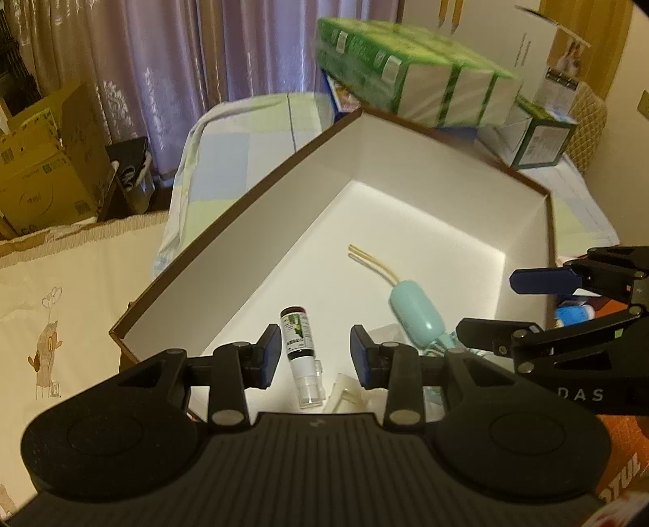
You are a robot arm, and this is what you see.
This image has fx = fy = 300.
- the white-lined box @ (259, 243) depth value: 26.2 cm
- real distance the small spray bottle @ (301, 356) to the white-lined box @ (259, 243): 10.3 cm
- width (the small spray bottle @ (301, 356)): 2.3 cm
